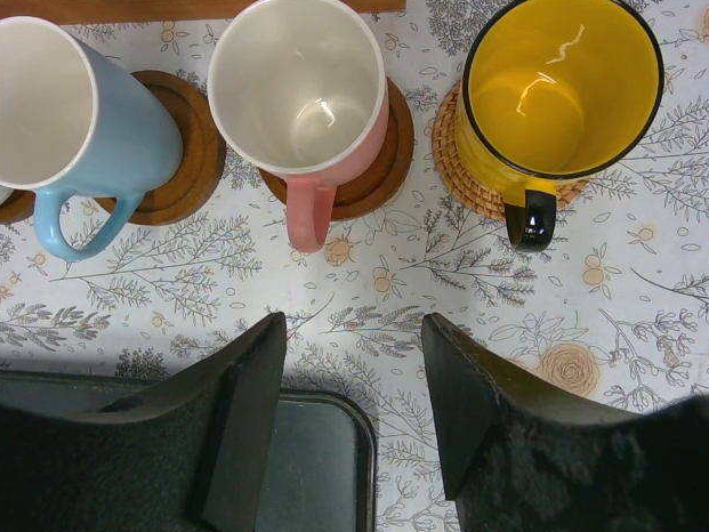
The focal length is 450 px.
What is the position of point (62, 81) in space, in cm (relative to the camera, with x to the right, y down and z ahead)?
(-16.8, -10.6, 25.5)

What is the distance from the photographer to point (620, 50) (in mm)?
214

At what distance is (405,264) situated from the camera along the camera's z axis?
12.06 inches

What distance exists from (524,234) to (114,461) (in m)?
0.208

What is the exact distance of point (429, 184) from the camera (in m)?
0.303

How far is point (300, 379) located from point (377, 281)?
89 millimetres

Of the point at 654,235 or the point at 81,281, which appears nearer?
the point at 654,235

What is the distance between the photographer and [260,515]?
0.324 m

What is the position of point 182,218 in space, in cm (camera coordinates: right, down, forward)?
(-12.5, -3.4, 32.3)

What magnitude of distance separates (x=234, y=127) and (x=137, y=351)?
0.207m

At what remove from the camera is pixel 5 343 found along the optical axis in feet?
1.141

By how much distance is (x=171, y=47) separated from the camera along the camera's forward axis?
323mm

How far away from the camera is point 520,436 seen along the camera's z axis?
0.199 ft

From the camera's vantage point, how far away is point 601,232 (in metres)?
0.290

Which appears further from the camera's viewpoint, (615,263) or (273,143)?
(615,263)

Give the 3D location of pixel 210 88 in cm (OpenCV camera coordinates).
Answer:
(-6.6, -8.1, 20.3)

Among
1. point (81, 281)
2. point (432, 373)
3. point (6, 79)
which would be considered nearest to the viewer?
point (432, 373)

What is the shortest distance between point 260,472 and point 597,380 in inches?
10.19

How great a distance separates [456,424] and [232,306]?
24.9cm

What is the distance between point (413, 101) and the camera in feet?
0.992

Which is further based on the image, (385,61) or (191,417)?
(385,61)

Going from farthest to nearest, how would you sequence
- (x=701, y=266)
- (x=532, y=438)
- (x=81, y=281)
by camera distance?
(x=81, y=281) → (x=701, y=266) → (x=532, y=438)

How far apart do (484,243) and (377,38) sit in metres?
0.158
